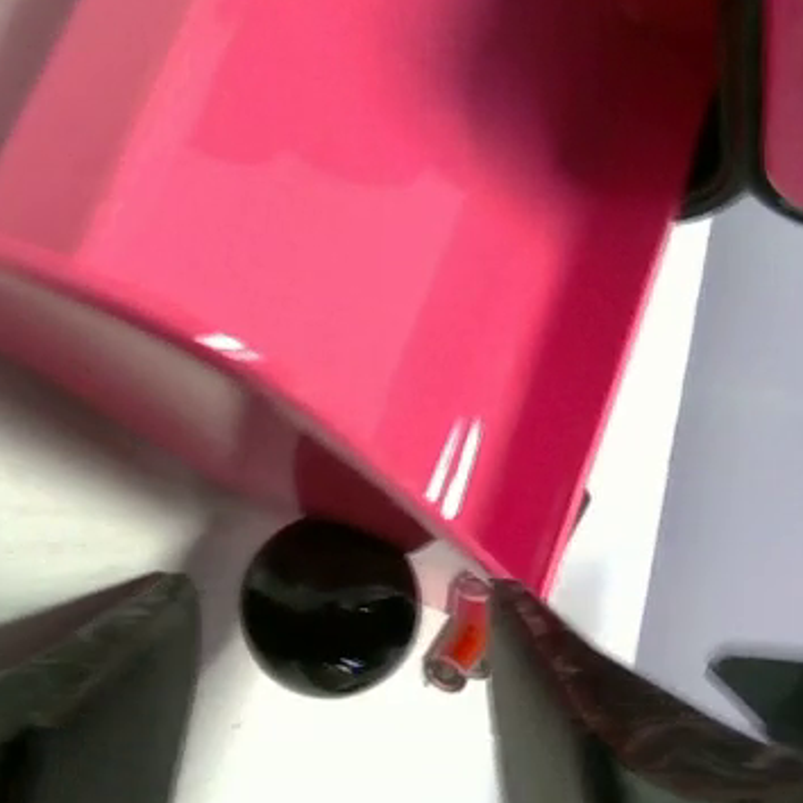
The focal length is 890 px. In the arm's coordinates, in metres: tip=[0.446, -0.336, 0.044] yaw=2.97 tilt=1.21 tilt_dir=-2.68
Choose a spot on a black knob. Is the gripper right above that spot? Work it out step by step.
Black knob: at (327, 599)
Spot straight below the gripper: (336, 596)
Gap right in the image ≈ -0.008 m
Gap up in the image ≈ 0.004 m
Image right, in the arm's axes = (cos(yaw), sin(yaw)) = (cos(2.97), sin(2.97)) = (-0.985, 0.171)
Image up, in the arm's axes = (-sin(yaw), cos(yaw)) = (-0.171, -0.985)
Move = gap right · image right + gap up · image up = -0.008 · (-0.985, 0.171) + 0.004 · (-0.171, -0.985) = (0.007, -0.005) m
New position = tip + move = (0.446, -0.336) + (0.007, -0.005) = (0.453, -0.341) m
Distance to move = √(0.007² + (-0.005)²) = 0.009 m
Lined up (within 0.02 m)? 0.009 < 0.02, so yes
